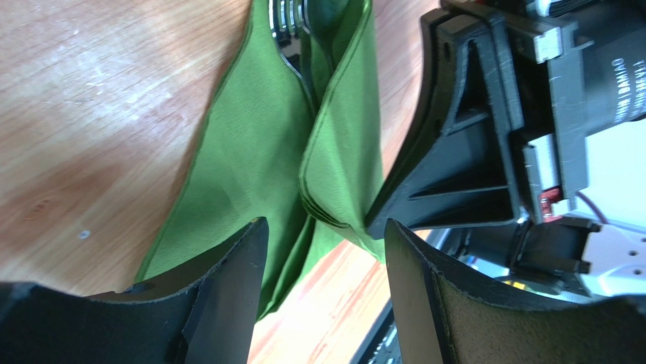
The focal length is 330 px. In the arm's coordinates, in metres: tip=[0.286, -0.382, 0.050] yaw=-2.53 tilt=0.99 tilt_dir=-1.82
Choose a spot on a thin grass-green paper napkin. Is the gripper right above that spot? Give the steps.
Thin grass-green paper napkin: at (285, 166)
Where the gripper would land: (271, 206)
Error right in the image ≈ 0.009 m
Error up in the image ≈ 0.020 m
Image right, in the arm's axes = (cos(yaw), sin(yaw)) = (cos(-2.53), sin(-2.53)) = (-0.819, -0.574)
Image up, in the arm's axes = (-sin(yaw), cos(yaw)) = (0.574, -0.819)
Move = error right · image right + error up · image up = 0.009 · (-0.819, -0.574) + 0.020 · (0.574, -0.819) = (0.004, -0.022) m
New position = tip + move = (0.286, -0.382) + (0.004, -0.022) = (0.290, -0.404) m
Distance to move = √(0.004² + (-0.022)²) = 0.022 m
Lined up (within 0.02 m)? 0.022 ≥ 0.02, so no
